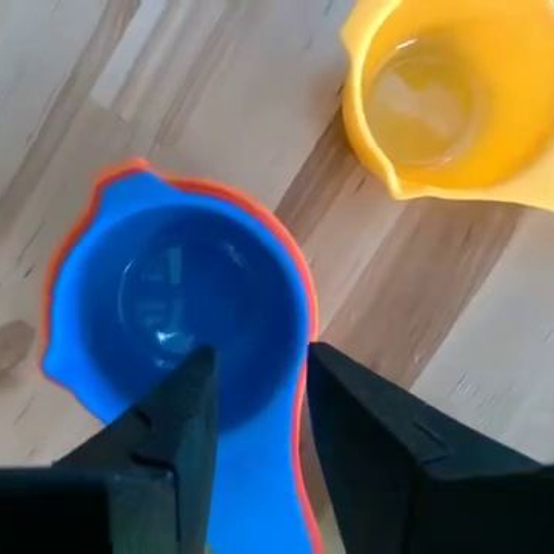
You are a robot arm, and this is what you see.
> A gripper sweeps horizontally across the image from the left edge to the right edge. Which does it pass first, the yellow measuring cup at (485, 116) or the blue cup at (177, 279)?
The blue cup.
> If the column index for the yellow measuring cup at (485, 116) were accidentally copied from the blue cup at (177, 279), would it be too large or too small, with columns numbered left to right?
Too small.
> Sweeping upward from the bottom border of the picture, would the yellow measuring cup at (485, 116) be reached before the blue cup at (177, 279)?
No.
